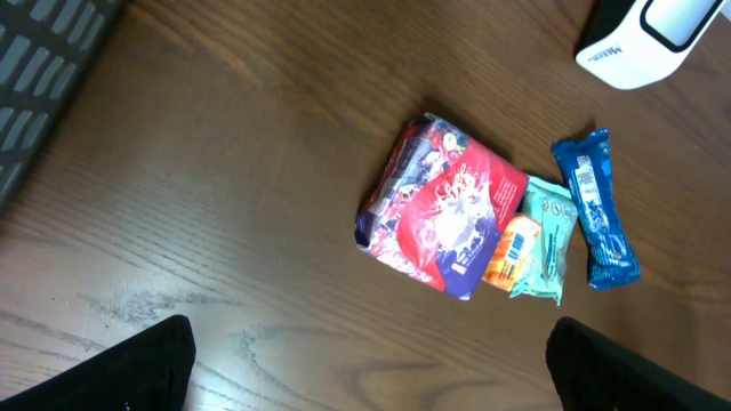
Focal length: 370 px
The scene depth at the spot at 143,317 is 0.305 m.
The depth of the spot at 161,395 is 0.084 m.
From the lens, the spot at 217,246 is about 0.317 m away.
Of the spot at 644,233 and the spot at 59,320, the one in front from the camera's view is the spot at 59,320.
The spot at 161,395 lies at a distance from the spot at 644,233 of about 0.545 m.
The real-world distance between the spot at 54,276 and the spot at 143,317 is approximately 0.071 m.
Looking through the camera, the spot at 54,276 is about 0.282 m away.
The spot at 71,160 has a depth from the camera of 0.276 m.
